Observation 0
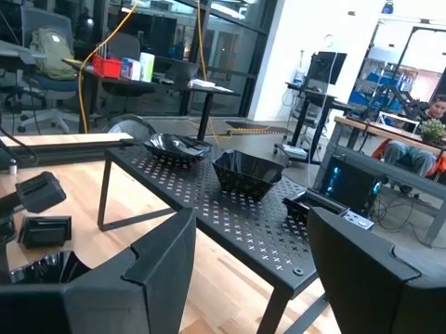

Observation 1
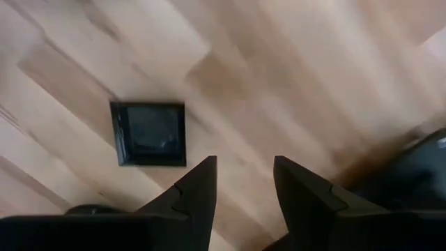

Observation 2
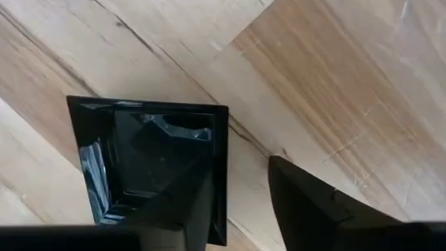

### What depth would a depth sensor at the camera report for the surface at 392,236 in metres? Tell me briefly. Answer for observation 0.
Somewhere near 2.5m.

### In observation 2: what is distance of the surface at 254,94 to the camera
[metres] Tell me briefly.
Roughly 0.1m from the viewpoint.

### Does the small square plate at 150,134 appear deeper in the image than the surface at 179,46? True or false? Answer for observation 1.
true

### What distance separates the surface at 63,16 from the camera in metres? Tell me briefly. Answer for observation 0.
Depth: 2.9m.

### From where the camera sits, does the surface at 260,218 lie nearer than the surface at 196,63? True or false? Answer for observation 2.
false

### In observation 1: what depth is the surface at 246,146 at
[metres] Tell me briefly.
It's about 0.2m away.

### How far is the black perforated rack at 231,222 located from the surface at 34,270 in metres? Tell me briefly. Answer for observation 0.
Around 0.2m, point to point.

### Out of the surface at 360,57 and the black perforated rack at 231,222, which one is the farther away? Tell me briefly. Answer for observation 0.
I'd go with the surface at 360,57.

